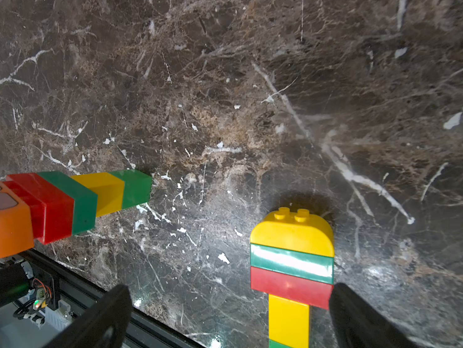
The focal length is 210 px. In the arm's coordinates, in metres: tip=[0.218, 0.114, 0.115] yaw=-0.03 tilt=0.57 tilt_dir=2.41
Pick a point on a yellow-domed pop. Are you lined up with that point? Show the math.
Yellow-domed pop: pixel (291, 269)
Where the gripper would land: (275, 235)
Error right in the picture: about 0.014 m
Error up in the picture: about -0.023 m
Picture right, in the arm's axes = (cos(yaw), sin(yaw)) = (cos(-0.03), sin(-0.03)) = (1.000, -0.030)
Picture up, in the arm's axes = (-sin(yaw), cos(yaw)) = (0.030, 1.000)
Move = error right * picture right + error up * picture up = 0.014 * (1.000, -0.030) + (-0.023) * (0.030, 1.000) = (0.013, -0.023) m
Target = tip + move = (0.218, 0.114) + (0.013, -0.023) = (0.231, 0.091) m
Length of the move = sqrt(0.013^2 + (-0.023)^2) = 0.026 m
Lined up (within 0.02 m)? 0.026 >= 0.02, so no
